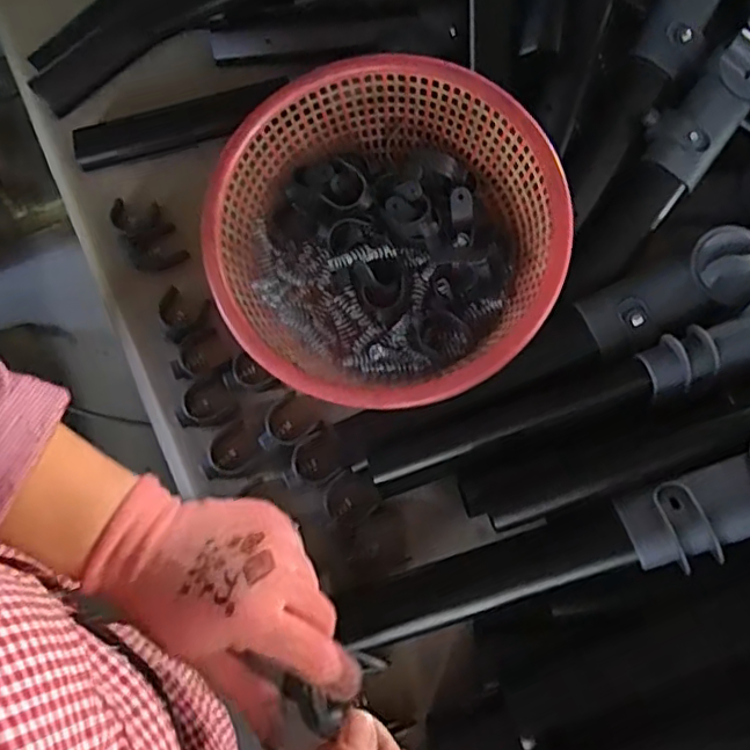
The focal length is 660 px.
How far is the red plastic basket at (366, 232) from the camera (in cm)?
57.5
